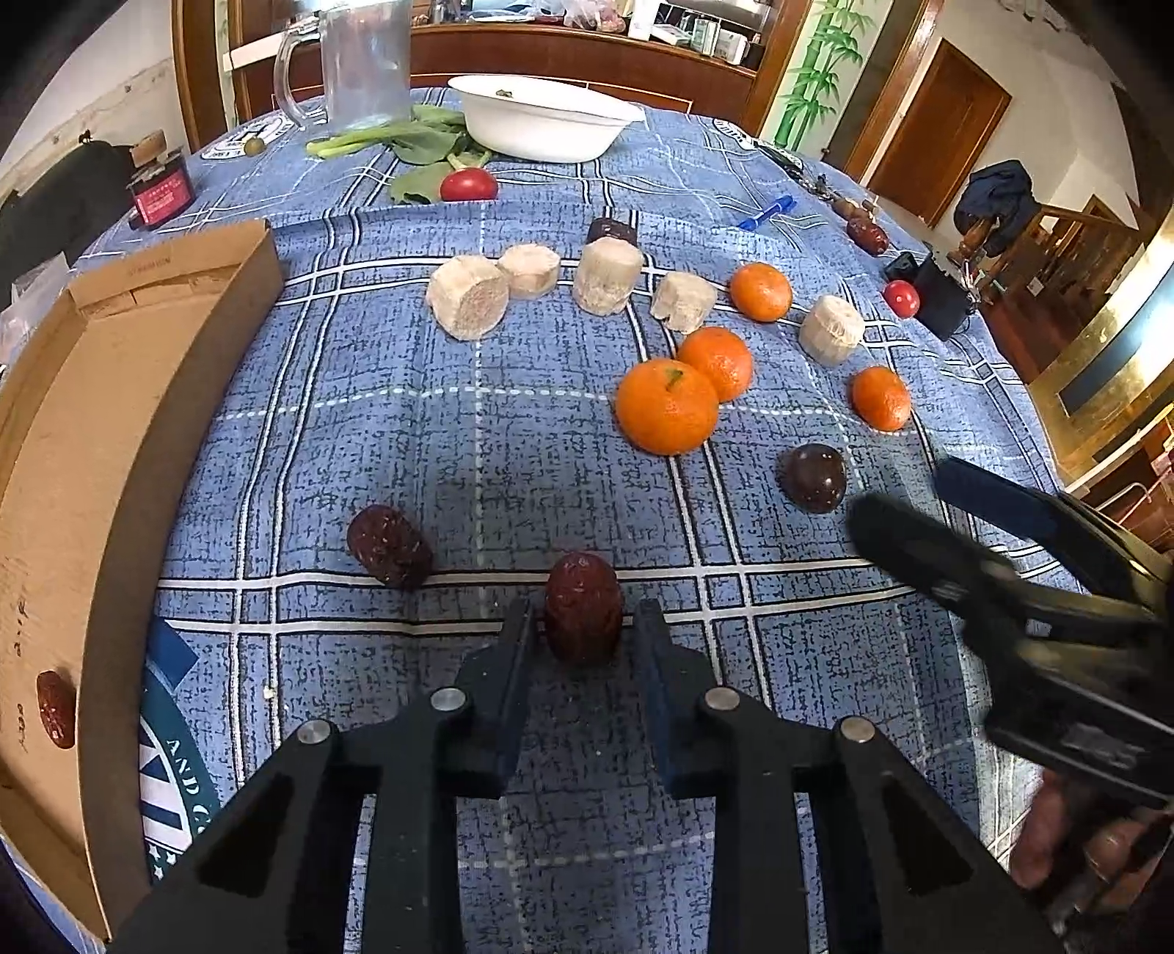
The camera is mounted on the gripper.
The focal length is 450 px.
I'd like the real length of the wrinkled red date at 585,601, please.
around 31 millimetres
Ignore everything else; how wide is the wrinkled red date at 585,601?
around 21 millimetres
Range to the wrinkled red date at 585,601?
around 117 millimetres
